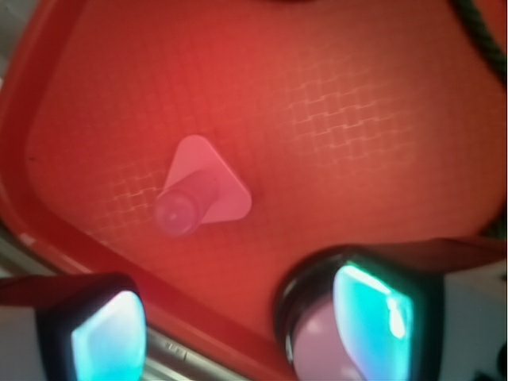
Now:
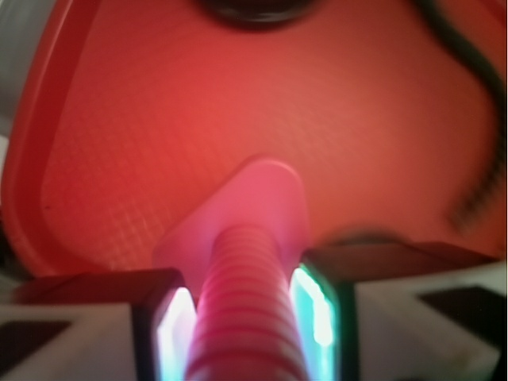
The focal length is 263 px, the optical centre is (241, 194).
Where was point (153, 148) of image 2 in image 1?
[148, 113]
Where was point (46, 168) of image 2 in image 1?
[35, 118]
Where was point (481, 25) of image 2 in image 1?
out of view
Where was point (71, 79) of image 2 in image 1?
[73, 27]
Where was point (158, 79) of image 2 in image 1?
[163, 38]
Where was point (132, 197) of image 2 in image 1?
[118, 161]
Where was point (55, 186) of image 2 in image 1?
[42, 138]
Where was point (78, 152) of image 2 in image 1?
[70, 105]
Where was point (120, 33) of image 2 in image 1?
out of view
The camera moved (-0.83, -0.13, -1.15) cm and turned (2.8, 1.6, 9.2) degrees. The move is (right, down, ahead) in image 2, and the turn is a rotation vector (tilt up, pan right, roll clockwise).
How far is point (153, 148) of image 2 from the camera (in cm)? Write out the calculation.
In image 1: (148, 113)
Lens distortion: small
With the camera's turn undone = (148, 113) rotated by (-2.8, -1.6, -9.2) degrees = (130, 142)
Disparity in x = 130 − 153 = -23 px
Pixels from centre = 130 − 241 = -111 px
Depth = (focal length × move right − pixels from centre × move ahead) ÷ disparity = (263 × (-0.83) − (-111) × (-1.15)) ÷ (-23) = (-218.29 − 127.65) ÷ (-23) = -345.94 ÷ (-23) = 15.0 cm
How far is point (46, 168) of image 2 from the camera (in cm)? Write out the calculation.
In image 1: (35, 118)
Lens distortion: too large to triangulate
Estimated depth ≈ 14.3 cm
